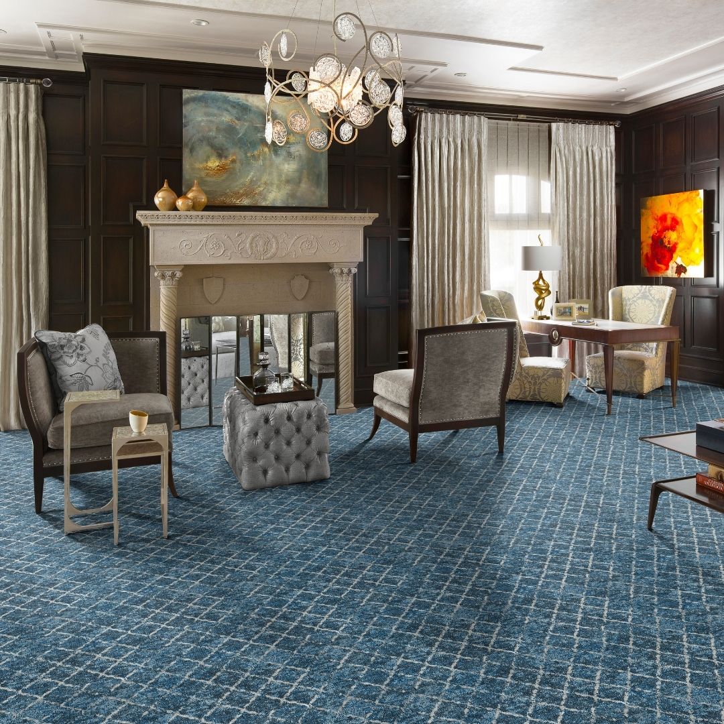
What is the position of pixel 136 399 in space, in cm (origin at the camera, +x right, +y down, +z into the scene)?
(-140, 23, 427)

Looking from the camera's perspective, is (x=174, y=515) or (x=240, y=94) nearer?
(x=174, y=515)

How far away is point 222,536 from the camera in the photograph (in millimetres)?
3553

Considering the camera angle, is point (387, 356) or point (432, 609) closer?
point (432, 609)

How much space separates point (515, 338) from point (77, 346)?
3.21 meters

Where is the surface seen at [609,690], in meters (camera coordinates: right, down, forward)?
(0.81, 1.07, 2.25)

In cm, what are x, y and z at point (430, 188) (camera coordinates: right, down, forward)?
(72, -183, 729)

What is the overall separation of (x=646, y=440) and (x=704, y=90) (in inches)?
214

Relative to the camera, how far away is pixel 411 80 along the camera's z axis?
6887 millimetres

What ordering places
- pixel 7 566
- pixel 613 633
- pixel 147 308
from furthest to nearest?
pixel 147 308 → pixel 7 566 → pixel 613 633

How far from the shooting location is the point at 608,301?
806 cm

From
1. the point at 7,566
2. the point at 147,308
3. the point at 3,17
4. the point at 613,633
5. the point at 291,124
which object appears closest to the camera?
the point at 613,633

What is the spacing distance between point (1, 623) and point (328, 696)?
1365 millimetres

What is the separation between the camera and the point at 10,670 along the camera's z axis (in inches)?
93.0

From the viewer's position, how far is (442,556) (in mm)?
3307

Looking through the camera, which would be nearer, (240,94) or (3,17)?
(3,17)

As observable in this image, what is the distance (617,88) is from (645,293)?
226cm

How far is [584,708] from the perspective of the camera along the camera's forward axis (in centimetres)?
216

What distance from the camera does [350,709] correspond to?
216cm

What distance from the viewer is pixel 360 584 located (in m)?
3.03

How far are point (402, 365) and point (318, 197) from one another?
1.99 m

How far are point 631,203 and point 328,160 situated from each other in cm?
409

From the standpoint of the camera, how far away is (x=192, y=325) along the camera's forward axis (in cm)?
603
